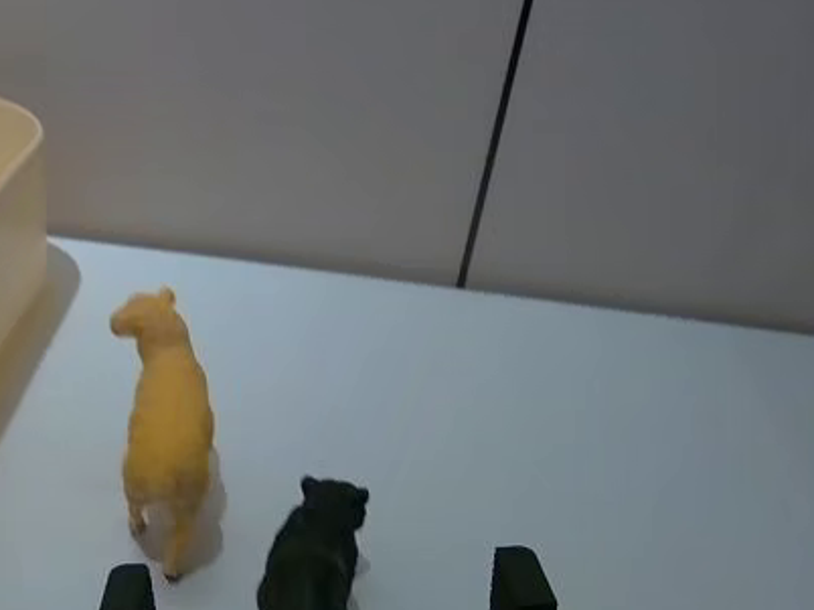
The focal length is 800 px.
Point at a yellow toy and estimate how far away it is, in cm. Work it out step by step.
Pixel: (171, 424)
Edges: (157, 293), (177, 578)
Size in the image = sqrt((177 - 157)^2 + (578 - 293)^2) = 286 px
True size ≈ 10.0 cm
Depth = focal length * true size / size in the image = 800 * 10.0 / 286 = 28.0 cm
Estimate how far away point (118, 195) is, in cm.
42.9
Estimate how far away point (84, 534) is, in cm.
28.5
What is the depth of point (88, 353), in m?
0.362
